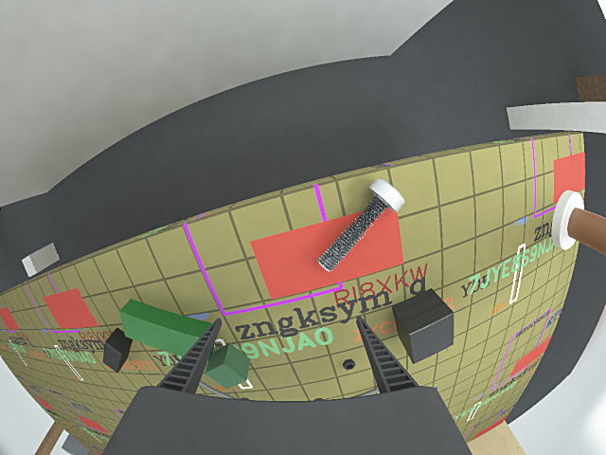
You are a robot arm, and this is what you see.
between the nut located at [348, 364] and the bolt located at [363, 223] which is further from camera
The nut.
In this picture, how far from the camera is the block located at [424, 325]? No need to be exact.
0.19 m.
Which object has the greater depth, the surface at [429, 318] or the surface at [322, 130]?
The surface at [322, 130].
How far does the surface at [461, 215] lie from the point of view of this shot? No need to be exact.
0.21 m.
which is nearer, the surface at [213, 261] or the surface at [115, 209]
The surface at [213, 261].
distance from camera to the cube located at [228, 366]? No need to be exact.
0.22 m.
